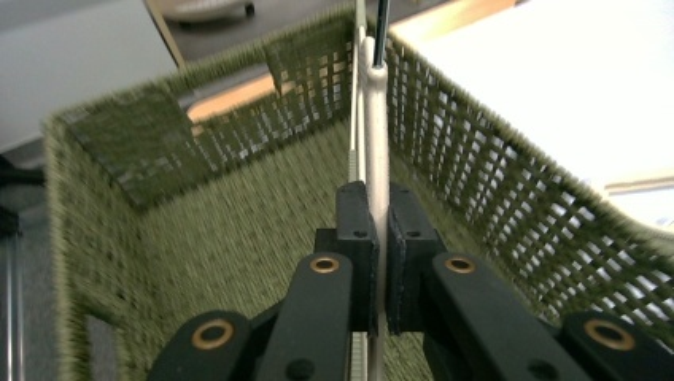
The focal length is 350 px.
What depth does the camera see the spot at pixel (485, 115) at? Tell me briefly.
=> About 21.6 centimeters.
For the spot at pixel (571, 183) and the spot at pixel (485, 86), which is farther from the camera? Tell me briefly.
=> Probably the spot at pixel (485, 86).
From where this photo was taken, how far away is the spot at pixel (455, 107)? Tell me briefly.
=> 23.7 centimeters.
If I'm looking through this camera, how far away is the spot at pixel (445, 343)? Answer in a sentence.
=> It's roughly 7.0 centimeters from the lens.
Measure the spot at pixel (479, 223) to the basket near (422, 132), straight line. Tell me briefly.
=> Estimated: 8.7 centimeters.
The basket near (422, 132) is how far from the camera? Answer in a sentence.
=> That's 29.1 centimeters.
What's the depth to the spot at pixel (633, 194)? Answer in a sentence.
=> It's roughly 30.8 centimeters from the lens.
